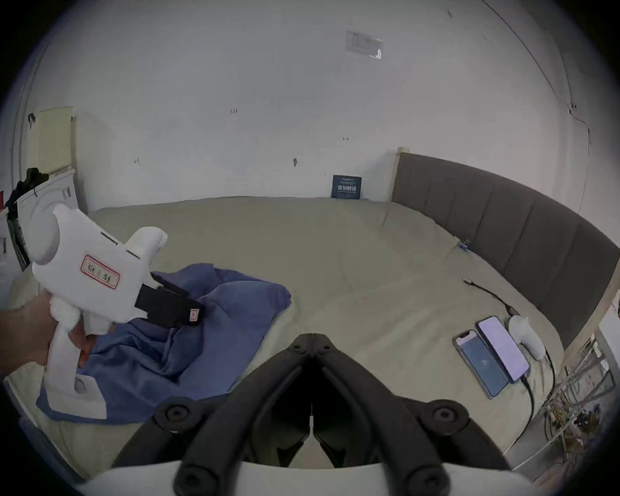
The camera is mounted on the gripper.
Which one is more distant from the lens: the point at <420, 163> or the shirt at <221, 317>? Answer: the point at <420, 163>
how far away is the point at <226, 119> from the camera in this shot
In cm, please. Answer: 80.3 centimetres
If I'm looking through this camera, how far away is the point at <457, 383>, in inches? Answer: 7.6 inches
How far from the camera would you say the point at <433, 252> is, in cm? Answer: 50.2 centimetres
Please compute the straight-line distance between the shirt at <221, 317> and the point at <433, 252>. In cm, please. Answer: 56.4 centimetres
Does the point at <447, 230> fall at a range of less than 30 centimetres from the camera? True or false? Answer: false
